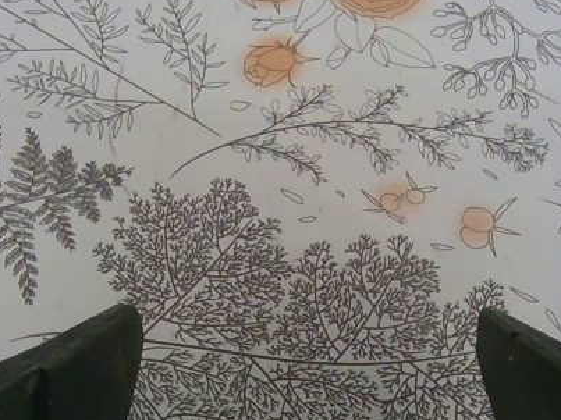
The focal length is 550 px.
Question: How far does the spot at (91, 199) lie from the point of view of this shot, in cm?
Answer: Roughly 18.6 centimetres from the viewpoint.

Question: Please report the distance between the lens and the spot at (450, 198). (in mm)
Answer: 186 millimetres, roughly.

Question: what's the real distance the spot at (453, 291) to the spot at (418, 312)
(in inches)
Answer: About 0.5 inches.

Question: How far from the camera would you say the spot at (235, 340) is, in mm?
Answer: Its depth is about 171 millimetres.

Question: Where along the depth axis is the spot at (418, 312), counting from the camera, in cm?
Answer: Estimated at 17.3 centimetres.

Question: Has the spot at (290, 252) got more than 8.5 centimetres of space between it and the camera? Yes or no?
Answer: yes

